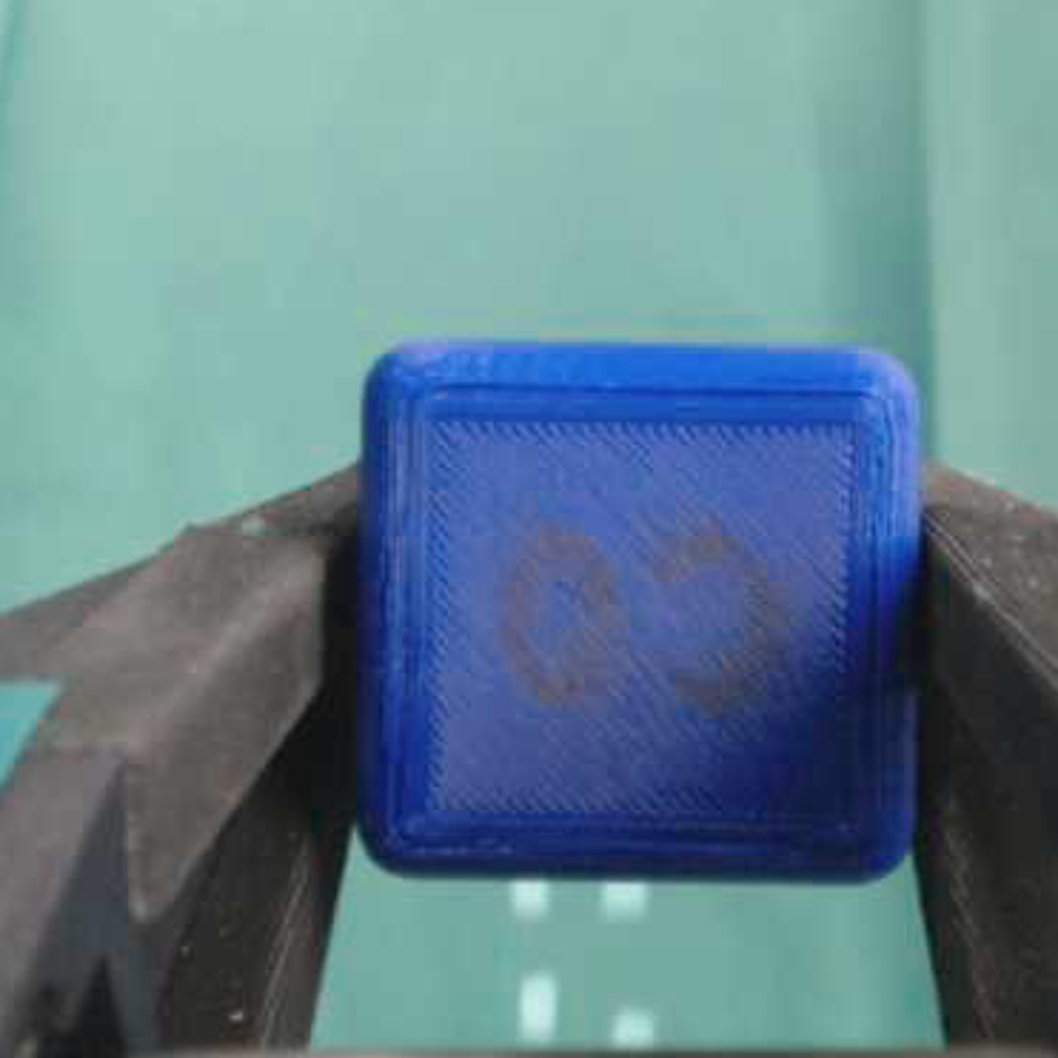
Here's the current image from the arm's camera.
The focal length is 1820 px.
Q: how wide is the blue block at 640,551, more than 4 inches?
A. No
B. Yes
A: A
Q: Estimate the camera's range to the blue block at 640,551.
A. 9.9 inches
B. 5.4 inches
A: B
